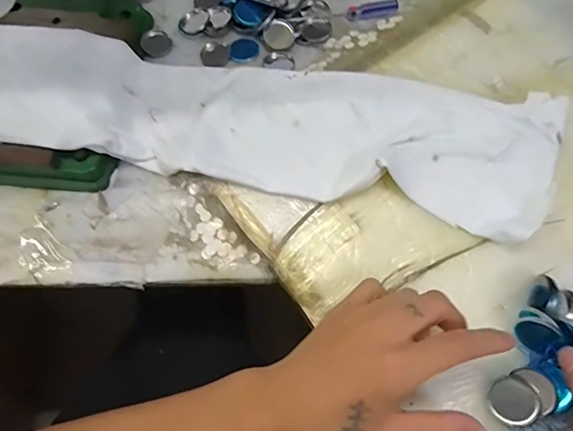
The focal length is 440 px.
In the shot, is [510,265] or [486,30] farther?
[486,30]

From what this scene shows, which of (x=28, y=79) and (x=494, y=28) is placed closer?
(x=28, y=79)

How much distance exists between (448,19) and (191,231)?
12.65 inches

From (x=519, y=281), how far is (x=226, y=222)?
23.7cm

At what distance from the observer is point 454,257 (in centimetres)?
35.5

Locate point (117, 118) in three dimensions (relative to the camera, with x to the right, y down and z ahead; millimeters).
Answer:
(-152, -86, 384)

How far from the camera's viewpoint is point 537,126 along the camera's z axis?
38.3 centimetres

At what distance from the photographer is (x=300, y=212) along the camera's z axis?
0.36m

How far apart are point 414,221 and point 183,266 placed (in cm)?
19.6

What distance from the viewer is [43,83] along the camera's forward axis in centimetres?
37.1

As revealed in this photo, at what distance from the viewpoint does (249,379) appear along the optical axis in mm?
299

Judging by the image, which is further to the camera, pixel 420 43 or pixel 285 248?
pixel 420 43

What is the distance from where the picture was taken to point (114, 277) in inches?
14.52

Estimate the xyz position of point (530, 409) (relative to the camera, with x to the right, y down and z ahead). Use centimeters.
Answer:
(16.7, 13.2, 31.0)

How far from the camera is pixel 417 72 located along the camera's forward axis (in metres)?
0.40

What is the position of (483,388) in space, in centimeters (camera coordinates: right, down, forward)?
(14.0, 12.3, 32.3)

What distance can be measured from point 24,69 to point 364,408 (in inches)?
15.13

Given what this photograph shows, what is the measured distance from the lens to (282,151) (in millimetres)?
380

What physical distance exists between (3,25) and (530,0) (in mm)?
508

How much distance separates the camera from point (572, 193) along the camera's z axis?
1.219 ft

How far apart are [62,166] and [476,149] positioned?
35.7cm
